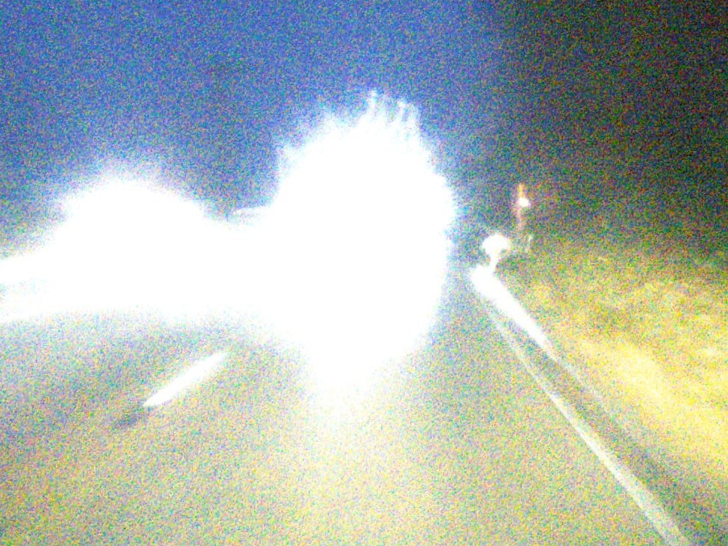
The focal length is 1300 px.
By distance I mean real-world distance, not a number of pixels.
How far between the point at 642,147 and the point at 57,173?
49.8 ft

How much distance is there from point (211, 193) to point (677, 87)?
15973 millimetres

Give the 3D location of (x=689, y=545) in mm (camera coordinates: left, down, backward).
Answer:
(-1615, 1285, -6451)

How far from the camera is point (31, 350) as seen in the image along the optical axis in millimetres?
14590

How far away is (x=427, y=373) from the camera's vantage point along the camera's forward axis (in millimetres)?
13045

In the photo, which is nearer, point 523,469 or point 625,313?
point 523,469

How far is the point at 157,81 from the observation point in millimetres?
33445

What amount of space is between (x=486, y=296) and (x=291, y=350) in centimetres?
1143

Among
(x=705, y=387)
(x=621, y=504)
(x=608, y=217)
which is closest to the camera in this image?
(x=621, y=504)

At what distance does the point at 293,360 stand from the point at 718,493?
7289 mm

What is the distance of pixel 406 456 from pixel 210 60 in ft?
86.8

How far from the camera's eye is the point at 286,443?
9.04m

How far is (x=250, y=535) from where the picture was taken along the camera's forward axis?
653 cm

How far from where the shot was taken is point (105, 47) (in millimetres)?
33075

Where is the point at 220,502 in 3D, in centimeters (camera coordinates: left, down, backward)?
(78, 119, -719)

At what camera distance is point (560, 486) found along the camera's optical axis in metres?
7.68

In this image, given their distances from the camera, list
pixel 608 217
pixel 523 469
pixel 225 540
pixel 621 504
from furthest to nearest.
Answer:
1. pixel 608 217
2. pixel 523 469
3. pixel 621 504
4. pixel 225 540

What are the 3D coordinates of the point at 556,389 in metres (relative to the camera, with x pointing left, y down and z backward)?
(-1.77, 1.01, -11.94)

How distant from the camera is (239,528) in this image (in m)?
6.64

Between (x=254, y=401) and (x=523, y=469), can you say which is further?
(x=254, y=401)

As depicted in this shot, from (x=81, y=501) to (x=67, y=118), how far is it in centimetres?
2701

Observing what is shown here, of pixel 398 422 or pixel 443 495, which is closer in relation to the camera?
pixel 443 495

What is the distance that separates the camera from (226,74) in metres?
33.6
